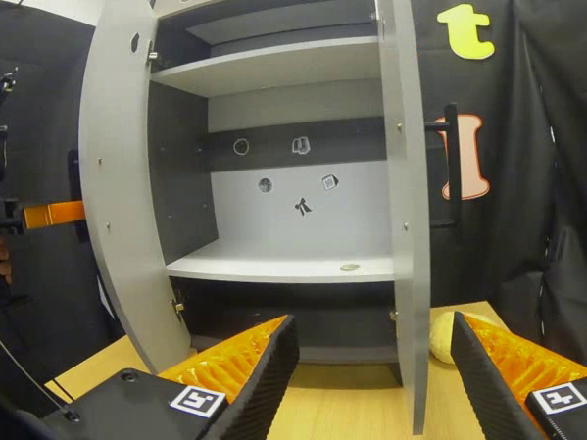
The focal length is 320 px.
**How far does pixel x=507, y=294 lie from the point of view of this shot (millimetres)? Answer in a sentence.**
Pixel x=507, y=294 is at a depth of 962 millimetres.

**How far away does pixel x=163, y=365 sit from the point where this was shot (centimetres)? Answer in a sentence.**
Pixel x=163, y=365 sits 57.2 centimetres from the camera.

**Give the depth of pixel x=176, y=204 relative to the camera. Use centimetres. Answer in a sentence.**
Pixel x=176, y=204 is at a depth of 71.4 centimetres.

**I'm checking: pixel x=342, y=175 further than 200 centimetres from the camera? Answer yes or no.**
no

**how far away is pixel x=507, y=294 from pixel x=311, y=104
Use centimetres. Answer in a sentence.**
distance from pixel x=311, y=104 to pixel x=507, y=294 is roughly 102.6 centimetres

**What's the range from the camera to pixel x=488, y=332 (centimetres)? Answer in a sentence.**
The depth of pixel x=488, y=332 is 10.6 centimetres.

